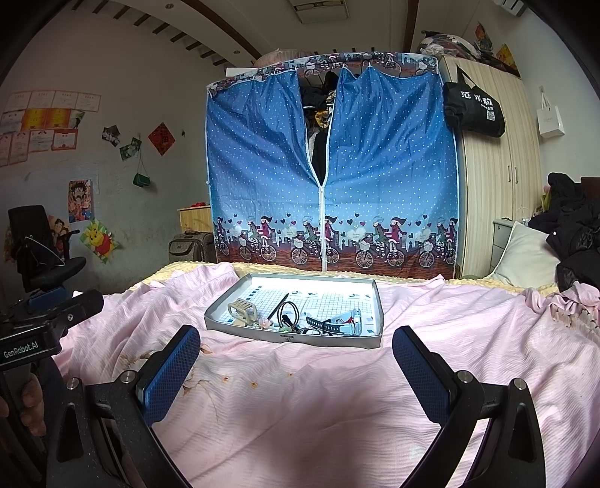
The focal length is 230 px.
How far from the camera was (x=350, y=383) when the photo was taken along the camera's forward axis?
284 mm

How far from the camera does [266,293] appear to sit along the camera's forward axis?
1.945 ft

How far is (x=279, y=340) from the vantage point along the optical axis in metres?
0.39

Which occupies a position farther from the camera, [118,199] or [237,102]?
[118,199]

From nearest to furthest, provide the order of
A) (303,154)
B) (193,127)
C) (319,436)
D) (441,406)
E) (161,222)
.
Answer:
(441,406), (319,436), (303,154), (161,222), (193,127)

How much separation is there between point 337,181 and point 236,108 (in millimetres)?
828

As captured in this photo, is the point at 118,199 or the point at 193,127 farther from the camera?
the point at 193,127

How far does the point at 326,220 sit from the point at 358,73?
3.090 feet

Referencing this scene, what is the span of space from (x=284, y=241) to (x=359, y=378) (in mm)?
1084

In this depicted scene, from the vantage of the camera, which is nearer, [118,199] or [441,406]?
[441,406]

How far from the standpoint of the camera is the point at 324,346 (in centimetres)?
37.4

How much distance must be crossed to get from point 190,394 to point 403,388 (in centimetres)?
27.7

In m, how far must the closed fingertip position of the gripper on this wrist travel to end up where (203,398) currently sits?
0.20

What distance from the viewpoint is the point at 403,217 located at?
1080 mm

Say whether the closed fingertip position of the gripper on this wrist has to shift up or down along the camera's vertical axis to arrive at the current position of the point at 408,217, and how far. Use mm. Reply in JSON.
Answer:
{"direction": "up", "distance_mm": 265}

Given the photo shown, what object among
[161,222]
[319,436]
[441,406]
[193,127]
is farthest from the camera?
[193,127]

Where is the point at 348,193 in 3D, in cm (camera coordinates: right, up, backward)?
(26.9, 35.2, -114.4)

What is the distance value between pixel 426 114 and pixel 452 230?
25.78 inches

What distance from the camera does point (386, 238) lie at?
3.730 ft

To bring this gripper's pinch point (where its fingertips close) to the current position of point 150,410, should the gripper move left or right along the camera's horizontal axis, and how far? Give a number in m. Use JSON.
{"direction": "left", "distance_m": 0.049}

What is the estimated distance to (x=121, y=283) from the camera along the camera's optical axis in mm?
1795

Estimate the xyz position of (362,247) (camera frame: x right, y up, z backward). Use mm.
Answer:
(352, 77, -1187)

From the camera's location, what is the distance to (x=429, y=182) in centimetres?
99.4

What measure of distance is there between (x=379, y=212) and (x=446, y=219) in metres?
0.39

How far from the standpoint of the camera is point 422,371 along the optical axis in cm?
7.2

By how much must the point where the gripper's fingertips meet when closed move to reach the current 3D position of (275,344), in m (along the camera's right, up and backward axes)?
(-0.039, -0.110, -0.263)

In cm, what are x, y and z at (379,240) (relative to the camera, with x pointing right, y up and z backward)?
(43.3, 11.3, -114.9)
